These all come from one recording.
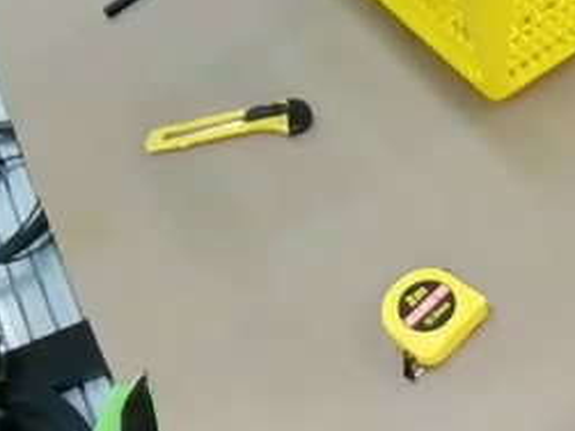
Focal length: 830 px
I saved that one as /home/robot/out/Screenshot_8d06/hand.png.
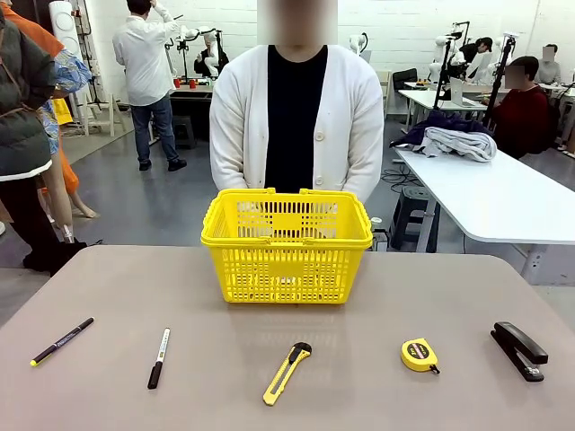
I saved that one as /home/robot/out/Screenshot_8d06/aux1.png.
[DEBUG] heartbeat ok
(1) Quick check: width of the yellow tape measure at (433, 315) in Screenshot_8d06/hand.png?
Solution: 6.4 cm
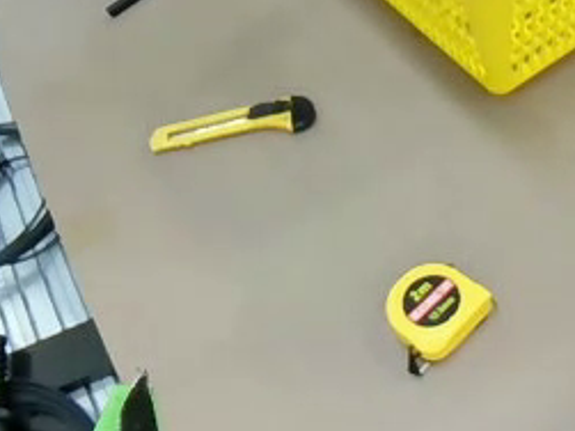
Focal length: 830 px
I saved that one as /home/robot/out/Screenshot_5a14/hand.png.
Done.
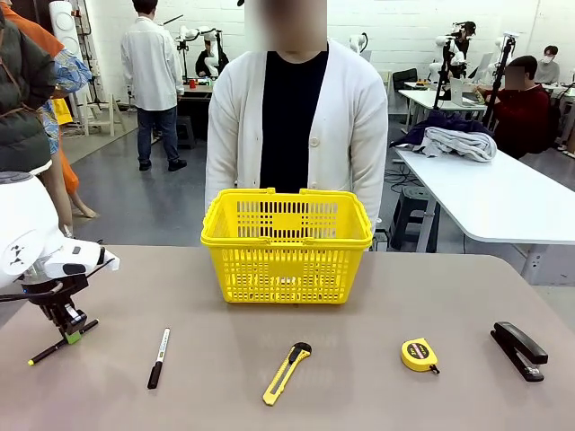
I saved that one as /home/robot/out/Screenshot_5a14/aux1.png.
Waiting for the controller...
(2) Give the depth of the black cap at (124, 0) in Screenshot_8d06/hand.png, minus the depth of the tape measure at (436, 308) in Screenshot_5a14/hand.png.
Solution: 29.4 cm
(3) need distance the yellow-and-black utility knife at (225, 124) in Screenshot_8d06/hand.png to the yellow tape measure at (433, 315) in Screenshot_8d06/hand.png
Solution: 25.7 cm
